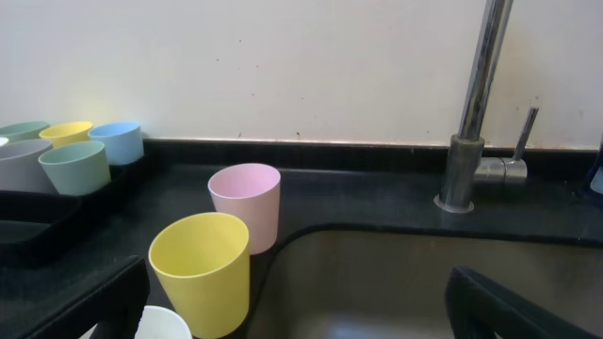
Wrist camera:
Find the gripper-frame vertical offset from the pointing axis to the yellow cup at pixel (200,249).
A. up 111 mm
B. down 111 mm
B
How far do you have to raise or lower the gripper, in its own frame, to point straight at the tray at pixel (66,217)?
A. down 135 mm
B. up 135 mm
A
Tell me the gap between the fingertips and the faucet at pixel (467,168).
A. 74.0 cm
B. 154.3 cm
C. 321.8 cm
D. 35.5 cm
D
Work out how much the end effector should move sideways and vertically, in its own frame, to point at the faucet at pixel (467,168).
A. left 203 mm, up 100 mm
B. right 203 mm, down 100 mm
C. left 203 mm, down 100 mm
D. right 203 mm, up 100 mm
B
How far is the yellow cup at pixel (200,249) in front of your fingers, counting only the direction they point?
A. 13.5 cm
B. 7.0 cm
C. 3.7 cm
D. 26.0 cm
A
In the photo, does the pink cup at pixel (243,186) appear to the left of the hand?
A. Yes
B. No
A
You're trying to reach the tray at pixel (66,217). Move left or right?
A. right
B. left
B
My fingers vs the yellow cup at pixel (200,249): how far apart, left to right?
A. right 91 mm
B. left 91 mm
B
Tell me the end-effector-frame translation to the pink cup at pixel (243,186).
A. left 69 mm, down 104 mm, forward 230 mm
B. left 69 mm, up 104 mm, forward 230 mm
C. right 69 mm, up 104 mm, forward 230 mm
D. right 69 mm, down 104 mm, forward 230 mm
A
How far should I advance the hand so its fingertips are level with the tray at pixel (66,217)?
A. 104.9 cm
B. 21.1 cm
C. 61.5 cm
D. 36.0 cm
B
